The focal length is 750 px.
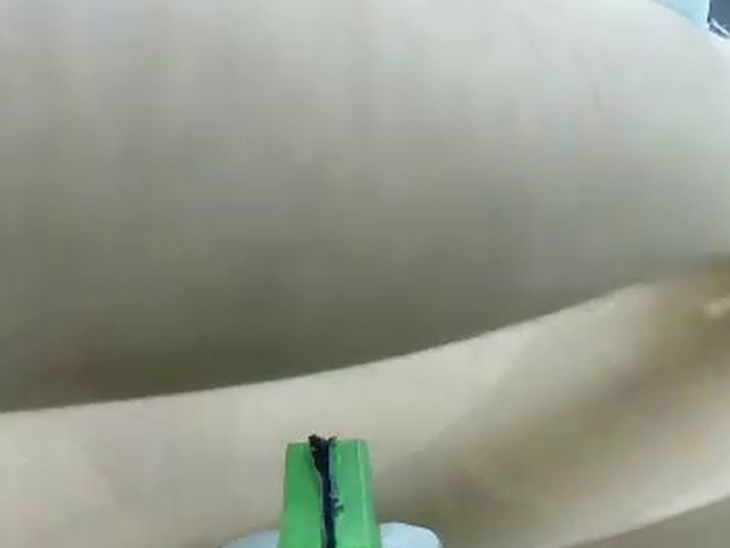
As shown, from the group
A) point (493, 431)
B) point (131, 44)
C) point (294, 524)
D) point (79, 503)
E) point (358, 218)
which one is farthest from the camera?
point (493, 431)

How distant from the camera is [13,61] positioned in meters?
0.068

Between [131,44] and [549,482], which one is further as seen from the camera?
[549,482]

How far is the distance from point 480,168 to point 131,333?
2.14 inches

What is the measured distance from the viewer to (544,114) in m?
0.114

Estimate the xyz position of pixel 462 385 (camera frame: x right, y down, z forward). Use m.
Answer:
(0.026, 0.030, 0.197)

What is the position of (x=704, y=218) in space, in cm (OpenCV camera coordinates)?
(7.4, -1.2, 15.2)

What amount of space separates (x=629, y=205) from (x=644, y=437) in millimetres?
80

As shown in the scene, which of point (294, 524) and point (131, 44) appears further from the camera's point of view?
point (294, 524)

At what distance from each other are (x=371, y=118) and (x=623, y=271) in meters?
0.072

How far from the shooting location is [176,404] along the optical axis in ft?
0.614

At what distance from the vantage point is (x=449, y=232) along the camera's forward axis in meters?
0.109

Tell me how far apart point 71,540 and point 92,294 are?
89 mm

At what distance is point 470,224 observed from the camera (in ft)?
0.363

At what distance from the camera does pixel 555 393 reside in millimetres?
196

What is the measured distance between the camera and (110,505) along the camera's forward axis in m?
0.154

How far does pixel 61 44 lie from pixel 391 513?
0.425 ft

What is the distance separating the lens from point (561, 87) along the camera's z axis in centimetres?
11.6

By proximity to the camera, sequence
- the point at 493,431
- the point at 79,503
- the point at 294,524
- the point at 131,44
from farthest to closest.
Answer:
the point at 493,431
the point at 79,503
the point at 294,524
the point at 131,44

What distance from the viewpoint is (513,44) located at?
0.111 m

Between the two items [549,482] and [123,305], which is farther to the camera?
[549,482]

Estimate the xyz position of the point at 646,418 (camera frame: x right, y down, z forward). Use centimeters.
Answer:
(7.6, 3.8, 19.0)

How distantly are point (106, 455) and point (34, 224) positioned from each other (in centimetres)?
11.2
